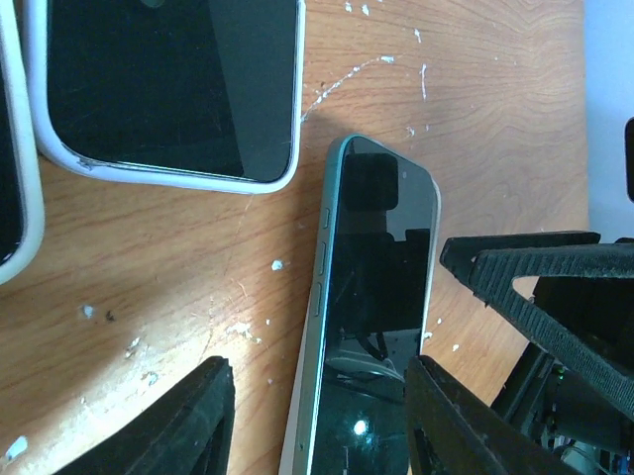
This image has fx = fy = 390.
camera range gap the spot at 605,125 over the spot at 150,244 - 0.416m
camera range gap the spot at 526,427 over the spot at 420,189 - 0.155m
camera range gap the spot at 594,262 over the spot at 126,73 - 0.042m
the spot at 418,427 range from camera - 0.083m
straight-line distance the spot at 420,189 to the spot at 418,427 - 0.115m
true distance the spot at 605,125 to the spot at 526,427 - 0.431m
